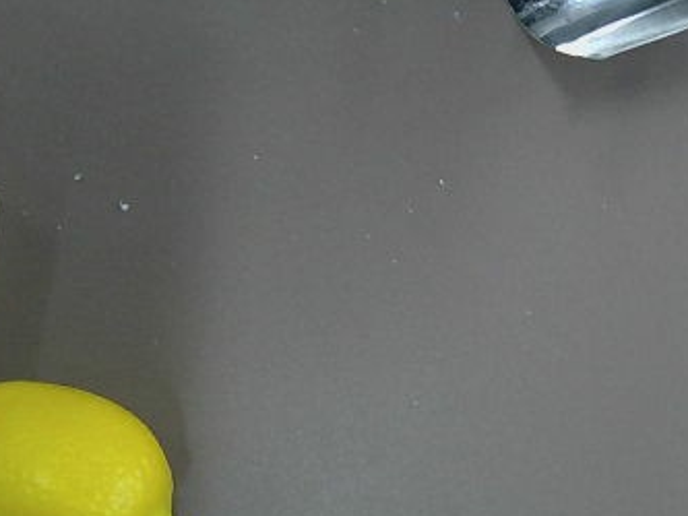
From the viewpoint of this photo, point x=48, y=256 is 373 millimetres away.
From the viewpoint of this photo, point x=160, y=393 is 376 millimetres away.
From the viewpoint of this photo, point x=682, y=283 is 368 millimetres away.
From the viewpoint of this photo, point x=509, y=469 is 375 millimetres away.
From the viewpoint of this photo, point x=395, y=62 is 364 millimetres away.
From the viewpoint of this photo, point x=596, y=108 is 364 millimetres away.
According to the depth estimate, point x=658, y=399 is 372 millimetres from the camera.
